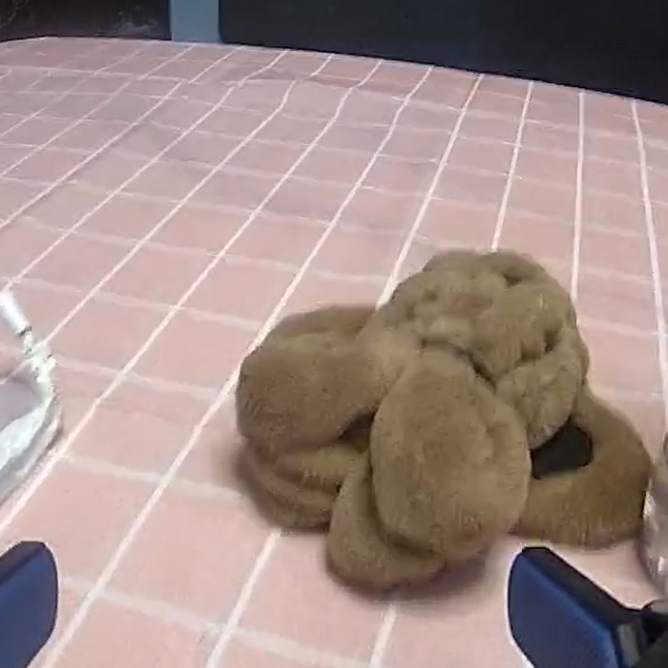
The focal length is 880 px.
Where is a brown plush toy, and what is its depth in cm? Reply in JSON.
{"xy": [430, 425], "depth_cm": 21.0}
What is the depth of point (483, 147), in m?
0.480
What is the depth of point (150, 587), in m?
0.224
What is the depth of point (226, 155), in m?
0.469
